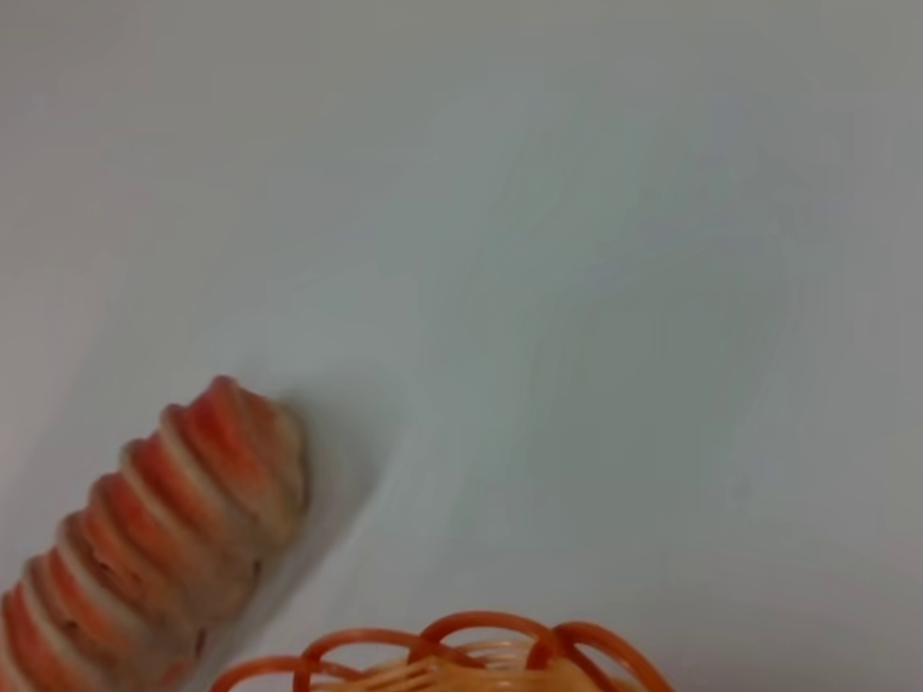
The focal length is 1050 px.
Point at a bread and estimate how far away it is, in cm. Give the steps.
Location: (104, 620)
Edges: (58, 531), (200, 652)
Apparent size = sqrt((200 - 58)**2 + (652 - 531)**2) = 187 px
Actual size ~ 5.8 cm
Distance from the camera = focal length * actual size / apparent size = 1050 * 5.8 / 187 = 32.6 cm
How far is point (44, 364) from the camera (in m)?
0.436
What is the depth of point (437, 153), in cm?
37.2
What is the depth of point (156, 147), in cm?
45.7
